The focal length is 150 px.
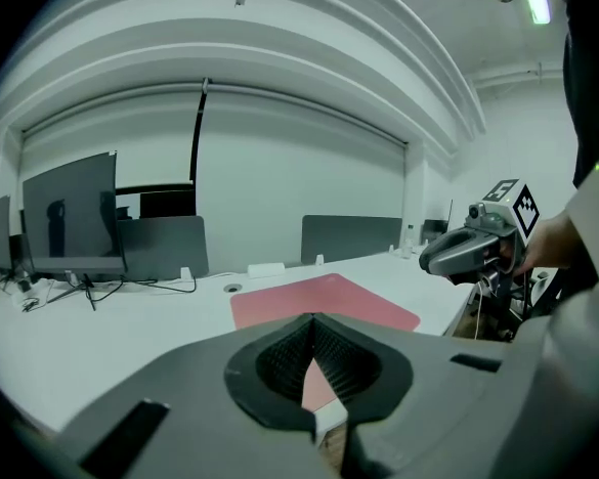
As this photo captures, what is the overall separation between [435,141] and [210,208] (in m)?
2.239

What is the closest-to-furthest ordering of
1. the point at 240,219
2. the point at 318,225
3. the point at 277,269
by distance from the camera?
the point at 277,269 < the point at 318,225 < the point at 240,219

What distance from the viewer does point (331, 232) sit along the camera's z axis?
2.502 ft

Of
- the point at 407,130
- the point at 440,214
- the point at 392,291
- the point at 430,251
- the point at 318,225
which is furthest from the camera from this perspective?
the point at 440,214

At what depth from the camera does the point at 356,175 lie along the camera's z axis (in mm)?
1089

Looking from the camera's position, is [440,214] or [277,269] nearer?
[277,269]

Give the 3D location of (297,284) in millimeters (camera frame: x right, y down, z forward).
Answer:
(-9, 172, 583)

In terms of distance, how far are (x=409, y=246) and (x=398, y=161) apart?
0.956m

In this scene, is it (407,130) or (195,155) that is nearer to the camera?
(195,155)

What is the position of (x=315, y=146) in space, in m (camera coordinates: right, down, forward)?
(0.102, -0.611, 0.924)

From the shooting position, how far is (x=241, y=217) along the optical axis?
2.764 feet

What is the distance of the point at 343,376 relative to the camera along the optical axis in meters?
0.067

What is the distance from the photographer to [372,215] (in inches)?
48.15

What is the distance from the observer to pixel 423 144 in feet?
3.562

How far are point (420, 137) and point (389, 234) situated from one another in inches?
42.42

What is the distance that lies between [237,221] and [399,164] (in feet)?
5.065

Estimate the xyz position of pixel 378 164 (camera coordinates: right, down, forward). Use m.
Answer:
(0.669, -0.649, 1.152)

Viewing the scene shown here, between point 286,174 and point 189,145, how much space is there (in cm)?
57.1

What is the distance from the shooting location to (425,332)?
11.49 inches

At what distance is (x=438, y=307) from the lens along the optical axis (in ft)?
1.229

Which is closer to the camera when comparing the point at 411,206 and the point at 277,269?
the point at 277,269

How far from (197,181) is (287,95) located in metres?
0.748

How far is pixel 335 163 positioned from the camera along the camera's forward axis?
1.000 m
